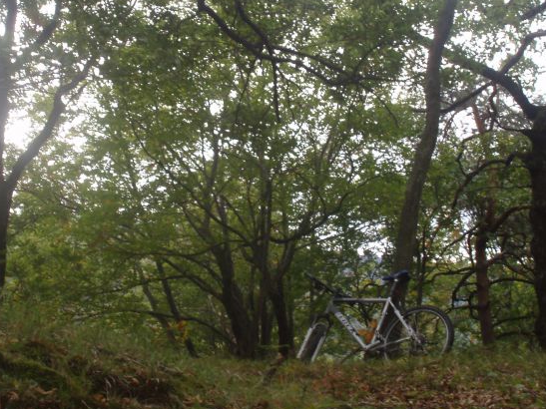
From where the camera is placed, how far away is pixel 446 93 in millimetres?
14137

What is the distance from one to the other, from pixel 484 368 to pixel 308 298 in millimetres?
12370

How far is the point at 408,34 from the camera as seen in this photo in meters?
8.96

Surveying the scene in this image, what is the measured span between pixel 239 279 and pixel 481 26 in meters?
9.43

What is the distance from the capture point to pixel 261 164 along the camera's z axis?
13.6 m

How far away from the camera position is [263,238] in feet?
48.2

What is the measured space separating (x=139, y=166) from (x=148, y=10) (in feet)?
20.1

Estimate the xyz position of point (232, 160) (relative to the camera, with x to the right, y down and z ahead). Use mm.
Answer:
(-801, -872, 14002)

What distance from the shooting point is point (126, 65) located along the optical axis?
9630mm

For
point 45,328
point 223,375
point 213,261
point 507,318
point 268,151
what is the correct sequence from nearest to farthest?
point 45,328
point 223,375
point 268,151
point 213,261
point 507,318

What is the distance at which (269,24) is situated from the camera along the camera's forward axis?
9801 millimetres

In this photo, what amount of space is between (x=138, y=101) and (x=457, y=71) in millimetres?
5725

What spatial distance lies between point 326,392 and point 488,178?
913 cm

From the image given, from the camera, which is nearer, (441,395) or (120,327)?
(441,395)

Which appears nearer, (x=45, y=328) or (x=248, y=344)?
(x=45, y=328)

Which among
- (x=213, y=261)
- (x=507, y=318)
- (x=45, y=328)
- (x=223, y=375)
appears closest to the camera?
(x=45, y=328)

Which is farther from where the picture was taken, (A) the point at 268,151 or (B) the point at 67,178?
(B) the point at 67,178

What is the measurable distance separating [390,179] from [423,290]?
7.99m

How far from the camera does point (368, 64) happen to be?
915 cm

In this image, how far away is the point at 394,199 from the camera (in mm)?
15704

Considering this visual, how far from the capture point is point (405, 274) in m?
9.46

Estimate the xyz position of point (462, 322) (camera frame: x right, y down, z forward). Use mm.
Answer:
(6233, 3869, 24025)

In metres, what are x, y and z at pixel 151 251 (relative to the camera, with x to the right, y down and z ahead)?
(-2.45, 0.95, 14.51)
